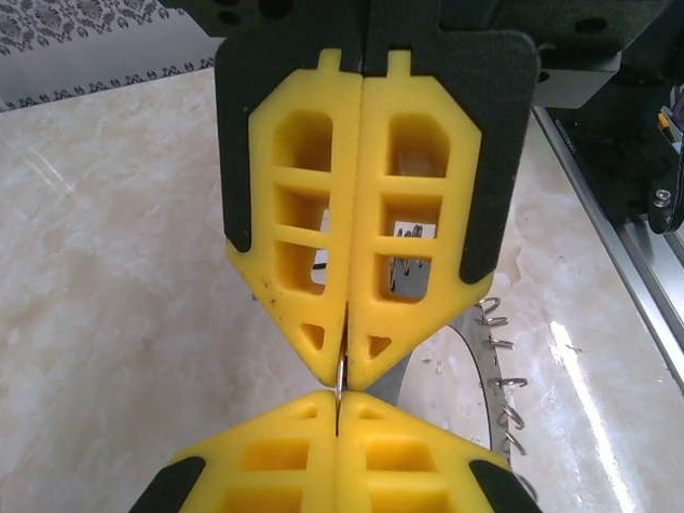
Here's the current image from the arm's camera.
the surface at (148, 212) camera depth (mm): 417
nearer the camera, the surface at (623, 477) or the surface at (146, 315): surface at (623, 477)
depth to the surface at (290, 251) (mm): 87
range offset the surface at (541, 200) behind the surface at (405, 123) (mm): 278
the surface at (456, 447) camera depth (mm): 67
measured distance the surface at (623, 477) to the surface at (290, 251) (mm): 257
